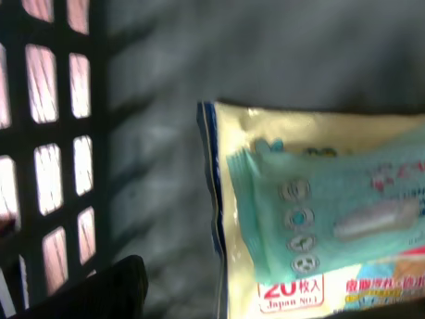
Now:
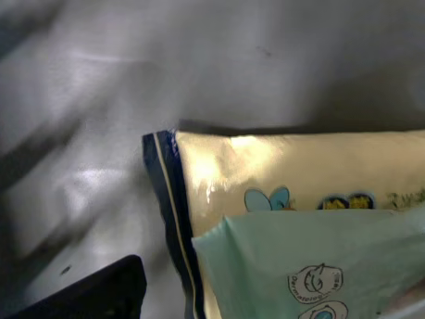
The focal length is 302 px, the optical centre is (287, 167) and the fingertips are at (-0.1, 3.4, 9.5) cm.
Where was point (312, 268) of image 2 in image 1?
[292, 180]
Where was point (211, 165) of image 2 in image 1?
[235, 123]
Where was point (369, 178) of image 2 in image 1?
[335, 139]
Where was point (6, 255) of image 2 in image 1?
[104, 176]
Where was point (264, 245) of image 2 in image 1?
[265, 163]
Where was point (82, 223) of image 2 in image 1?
[147, 162]
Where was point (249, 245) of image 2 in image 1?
[256, 166]
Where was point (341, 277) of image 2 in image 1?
[309, 189]
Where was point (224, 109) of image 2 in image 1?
[247, 93]
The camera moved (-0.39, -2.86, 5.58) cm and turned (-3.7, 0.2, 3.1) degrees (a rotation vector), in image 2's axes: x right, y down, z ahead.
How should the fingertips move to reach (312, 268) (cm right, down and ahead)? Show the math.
In image 1: (292, 180)
Lens distortion: small
Without the rotation = (292, 180) rotated by (3.7, -0.2, -3.1) degrees = (291, 160)
Shift in y = 160 - 268 = -108 px
Pixels from centre = 160 - 167 = -7 px
Depth = (focal length * move down - pixels from centre * move ahead) / shift = (302 * (-2.86) - (-7) * 5.58) / (-108) = (-863.72 - (-39.06)) / (-108) = -824.66 / (-108) = 7.6 cm
Right of the camera = (x - centre x) * depth / focal length = (312 - 287) * 7.6 / 302 = 0.6 cm
Down from the camera = (y - centre y) * depth / focal length = (268 - 167) * 7.6 / 302 = 2.5 cm
Offset = (right, down, depth) - fingertips = (0.6, 2.5, 7.6) - (-0.1, 3.4, 9.5) = (0.7, -0.9, -1.9) cm
If I closed now, would that point be between the fingertips? maybe
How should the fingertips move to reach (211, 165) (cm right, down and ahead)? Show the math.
In image 1: (235, 123)
Lens distortion: small
Without the rotation = (235, 123) rotated by (3.7, -0.2, -3.1) degrees = (230, 106)
Shift in y = 106 - 165 = -59 px
Pixels from centre = 106 - 167 = -61 px
Depth = (focal length * move down - pixels from centre * move ahead) / shift = (302 * (-2.86) - (-61) * 5.58) / (-59) = (-863.72 - (-340.38)) / (-59) = -523.34 / (-59) = 8.9 cm
Right of the camera = (x - centre x) * depth / focal length = (211 - 287) * 8.9 / 302 = -2.2 cm
Down from the camera = (y - centre y) * depth / focal length = (165 - 167) * 8.9 / 302 = -0.1 cm
Offset = (right, down, depth) - fingertips = (-2.2, -0.1, 8.9) - (-0.1, 3.4, 9.5) = (-2.1, -3.5, -0.6) cm
If I closed now, would that point be between the fingertips? no
